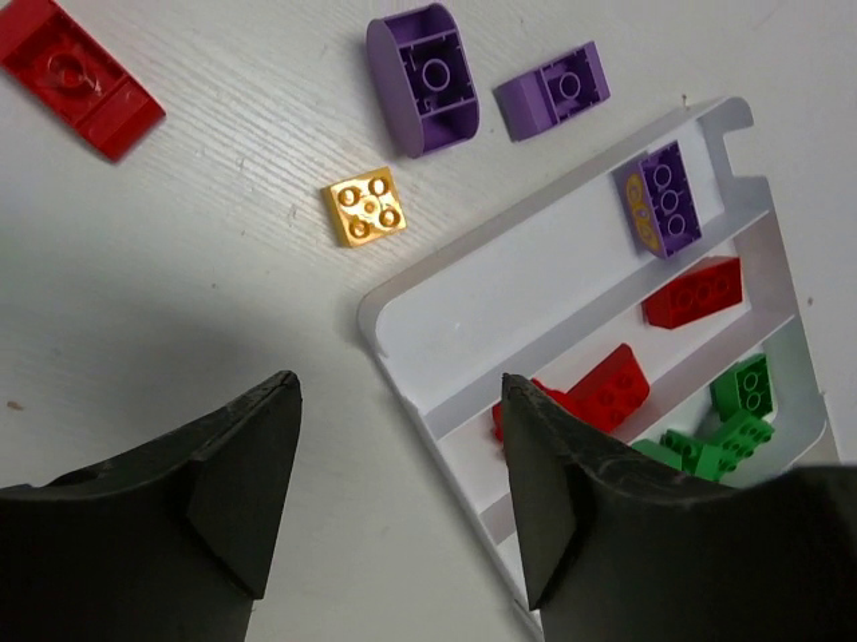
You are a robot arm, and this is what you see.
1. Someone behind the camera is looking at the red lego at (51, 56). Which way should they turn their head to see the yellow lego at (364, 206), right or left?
right
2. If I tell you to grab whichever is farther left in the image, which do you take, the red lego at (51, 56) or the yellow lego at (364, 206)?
the red lego
